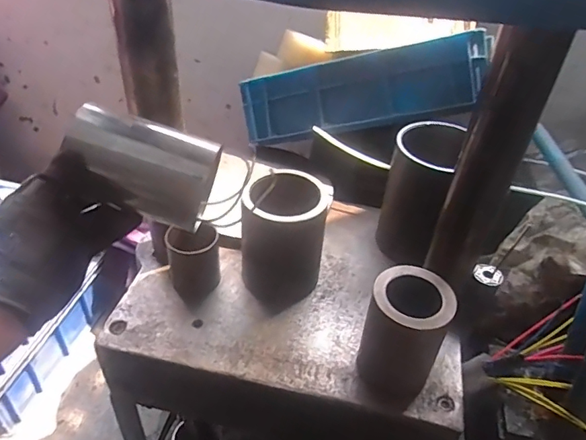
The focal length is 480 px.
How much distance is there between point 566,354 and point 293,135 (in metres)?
0.548

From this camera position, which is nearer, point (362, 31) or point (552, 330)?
point (552, 330)

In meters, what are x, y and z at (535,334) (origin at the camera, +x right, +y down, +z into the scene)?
(0.351, 0.166, 0.690)

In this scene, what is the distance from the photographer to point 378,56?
2.596ft

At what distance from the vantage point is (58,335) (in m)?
1.053

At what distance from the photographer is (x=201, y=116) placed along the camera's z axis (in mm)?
1227

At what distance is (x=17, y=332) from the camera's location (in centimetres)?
37.5

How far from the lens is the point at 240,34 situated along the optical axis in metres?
1.091

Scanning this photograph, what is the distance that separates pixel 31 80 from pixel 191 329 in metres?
0.993

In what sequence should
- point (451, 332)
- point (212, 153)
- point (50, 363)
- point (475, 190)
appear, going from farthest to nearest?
point (50, 363) > point (451, 332) > point (475, 190) > point (212, 153)

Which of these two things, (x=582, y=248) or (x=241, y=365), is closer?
(x=241, y=365)

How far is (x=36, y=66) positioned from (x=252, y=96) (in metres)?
0.725

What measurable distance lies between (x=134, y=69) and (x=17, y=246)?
10.28 inches

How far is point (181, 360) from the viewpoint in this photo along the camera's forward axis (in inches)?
23.36

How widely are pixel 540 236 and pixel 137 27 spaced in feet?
2.230

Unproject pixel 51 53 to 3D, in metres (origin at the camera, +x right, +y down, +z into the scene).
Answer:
(-0.598, -0.412, 1.177)

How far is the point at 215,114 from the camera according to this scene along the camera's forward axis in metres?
1.212

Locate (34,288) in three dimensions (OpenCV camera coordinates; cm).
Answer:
(-20.4, 5.4, 37.7)

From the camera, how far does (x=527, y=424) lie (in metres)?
0.643

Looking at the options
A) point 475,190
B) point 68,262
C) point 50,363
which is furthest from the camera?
point 50,363

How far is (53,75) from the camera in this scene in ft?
4.095

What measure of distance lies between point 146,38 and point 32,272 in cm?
28.0

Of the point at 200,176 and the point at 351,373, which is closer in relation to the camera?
the point at 200,176
